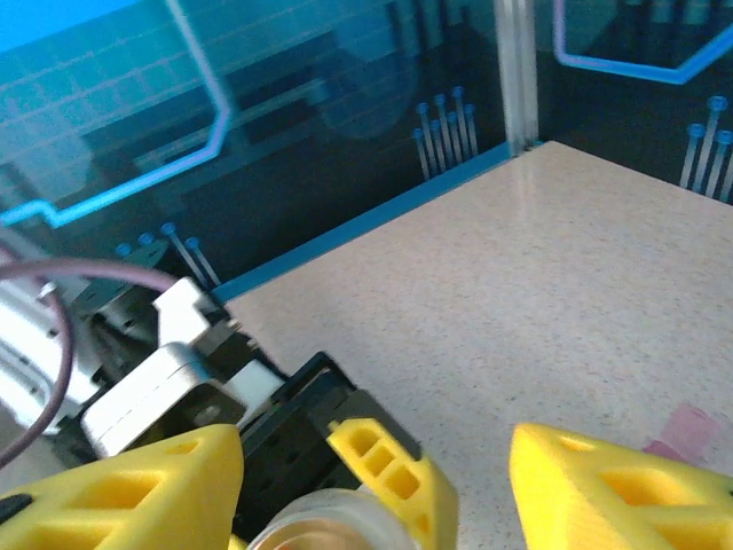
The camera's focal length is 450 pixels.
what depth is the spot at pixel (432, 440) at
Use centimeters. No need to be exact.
Somewhere near 45 cm.

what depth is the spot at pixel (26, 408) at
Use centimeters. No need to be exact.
Somewhere near 37 cm.

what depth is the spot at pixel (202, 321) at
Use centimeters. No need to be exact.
Somewhere near 17 cm.

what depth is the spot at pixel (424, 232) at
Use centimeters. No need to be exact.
Somewhere near 72 cm.

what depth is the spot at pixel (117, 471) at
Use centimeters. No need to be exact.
Somewhere near 7 cm.

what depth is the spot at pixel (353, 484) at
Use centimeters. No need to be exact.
Somewhere near 22 cm.

